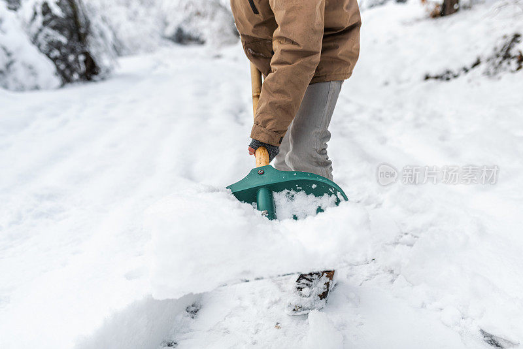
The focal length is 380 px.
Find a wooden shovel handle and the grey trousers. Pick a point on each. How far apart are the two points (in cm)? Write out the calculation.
Wooden shovel handle: pixel (255, 99), depth ≈ 150.2 cm
Grey trousers: pixel (310, 132), depth ≈ 142.7 cm
Gap across the image ≈ 25.3 cm
Depth gap = 150.2 − 142.7 = 7.5 cm
Total distance = √(gap across the image² + depth gap²) = √(25.3² + 7.5²) = 26.4 cm
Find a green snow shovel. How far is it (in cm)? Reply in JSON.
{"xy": [275, 177], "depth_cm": 114.8}
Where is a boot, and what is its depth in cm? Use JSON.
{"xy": [310, 292], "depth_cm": 134.2}
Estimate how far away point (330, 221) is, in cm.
105.4
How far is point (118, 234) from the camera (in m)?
1.659
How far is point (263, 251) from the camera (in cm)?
98.3
